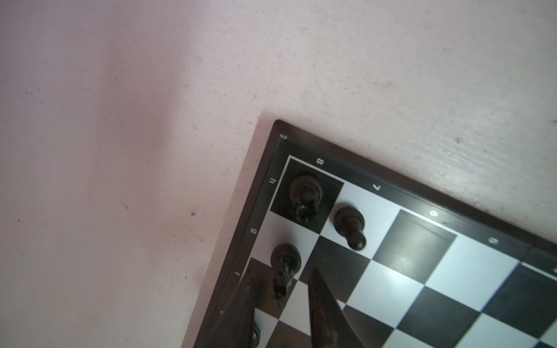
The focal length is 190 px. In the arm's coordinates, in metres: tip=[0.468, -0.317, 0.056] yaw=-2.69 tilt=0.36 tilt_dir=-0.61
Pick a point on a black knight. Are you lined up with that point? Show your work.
Black knight: at (284, 262)
Where the gripper would land: (278, 283)
Offset right in the picture ≈ 0.001 m
Offset up in the picture ≈ 0.005 m
Picture right, in the arm's axes = (cos(yaw), sin(yaw)) = (cos(-2.69), sin(-2.69)) = (-0.900, -0.436)
Picture up, in the arm's axes = (-sin(yaw), cos(yaw)) = (0.436, -0.900)
Move = offset right × picture right + offset up × picture up = 0.001 × (-0.900, -0.436) + 0.005 × (0.436, -0.900) = (0.001, -0.005) m
Target = tip + move = (0.468, -0.317) + (0.001, -0.005) = (0.469, -0.322) m
Length of the move = √(0.001² + (-0.005)²) = 0.005 m
Lined up (within 0.02 m)? 0.005 < 0.02, so yes
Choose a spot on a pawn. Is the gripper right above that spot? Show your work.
Pawn: at (350, 224)
Where the gripper would land: (278, 283)
Offset right in the picture ≈ 0.034 m
Offset up in the picture ≈ 0.026 m
Picture right, in the arm's axes = (cos(yaw), sin(yaw)) = (cos(-2.69), sin(-2.69)) = (-0.900, -0.436)
Picture up, in the arm's axes = (-sin(yaw), cos(yaw)) = (0.436, -0.900)
Move = offset right × picture right + offset up × picture up = 0.034 × (-0.900, -0.436) + 0.026 × (0.436, -0.900) = (-0.019, -0.038) m
Target = tip + move = (0.468, -0.317) + (-0.019, -0.038) = (0.449, -0.355) m
Length of the move = √((-0.019)² + (-0.038)²) = 0.042 m
Lined up (within 0.02 m)? 0.042 ≥ 0.02, so no
